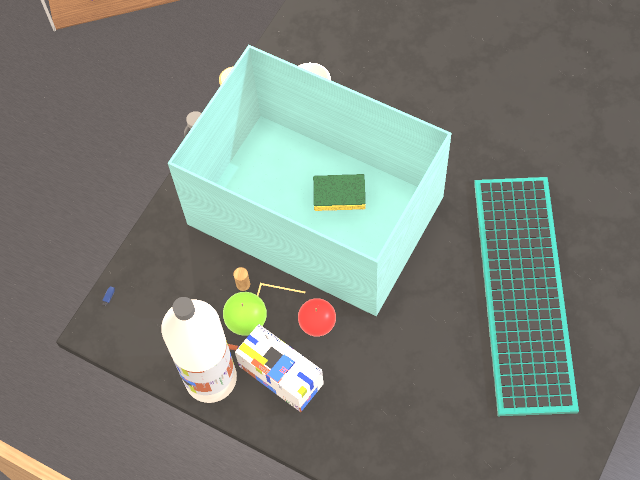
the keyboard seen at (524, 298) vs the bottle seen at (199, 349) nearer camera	bottle
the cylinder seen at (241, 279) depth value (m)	1.90
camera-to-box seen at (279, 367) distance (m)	1.80
